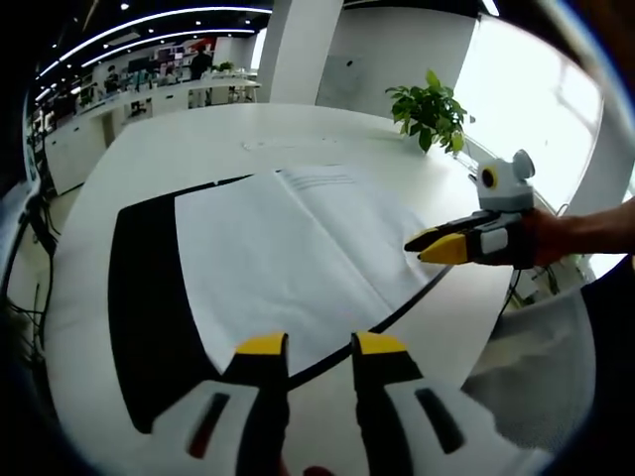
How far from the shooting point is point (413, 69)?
1791 mm

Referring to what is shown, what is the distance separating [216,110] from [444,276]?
938 millimetres

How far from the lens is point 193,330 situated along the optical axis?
155mm

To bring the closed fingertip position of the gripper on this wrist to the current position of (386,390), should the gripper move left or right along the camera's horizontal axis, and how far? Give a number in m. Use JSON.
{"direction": "right", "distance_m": 0.019}

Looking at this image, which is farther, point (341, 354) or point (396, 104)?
point (396, 104)

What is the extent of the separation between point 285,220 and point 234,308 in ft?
0.450

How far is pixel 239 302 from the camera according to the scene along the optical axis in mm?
186

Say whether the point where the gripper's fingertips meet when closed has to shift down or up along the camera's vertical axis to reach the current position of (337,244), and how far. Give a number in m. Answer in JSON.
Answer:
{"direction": "up", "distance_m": 0.051}

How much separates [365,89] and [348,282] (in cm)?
317.3

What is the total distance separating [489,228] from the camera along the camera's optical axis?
15.7 cm

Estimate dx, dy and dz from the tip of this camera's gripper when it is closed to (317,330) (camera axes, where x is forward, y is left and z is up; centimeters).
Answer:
(6.7, 0.5, -2.8)

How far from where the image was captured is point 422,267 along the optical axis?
0.864ft

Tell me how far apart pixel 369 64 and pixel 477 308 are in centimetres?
327.0

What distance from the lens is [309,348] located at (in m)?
0.170

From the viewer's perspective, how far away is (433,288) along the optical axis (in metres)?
0.256

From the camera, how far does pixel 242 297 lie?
19.0cm

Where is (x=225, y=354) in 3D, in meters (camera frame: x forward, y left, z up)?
(0.148, 0.082, -0.101)

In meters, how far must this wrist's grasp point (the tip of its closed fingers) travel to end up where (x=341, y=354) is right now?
0.079

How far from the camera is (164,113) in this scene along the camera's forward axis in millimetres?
1357

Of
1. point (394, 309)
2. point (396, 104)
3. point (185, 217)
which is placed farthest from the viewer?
point (396, 104)

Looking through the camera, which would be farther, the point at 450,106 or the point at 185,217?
the point at 450,106

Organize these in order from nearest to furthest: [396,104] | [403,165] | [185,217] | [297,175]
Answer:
[185,217]
[297,175]
[403,165]
[396,104]

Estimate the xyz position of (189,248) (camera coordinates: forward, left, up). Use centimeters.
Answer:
(21.5, 15.7, -1.2)

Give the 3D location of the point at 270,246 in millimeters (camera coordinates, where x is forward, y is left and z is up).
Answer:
(242, 58, -9)

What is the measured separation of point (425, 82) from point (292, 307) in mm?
2842

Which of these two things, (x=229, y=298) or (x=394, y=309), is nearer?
(x=229, y=298)

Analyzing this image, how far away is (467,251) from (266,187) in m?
0.291
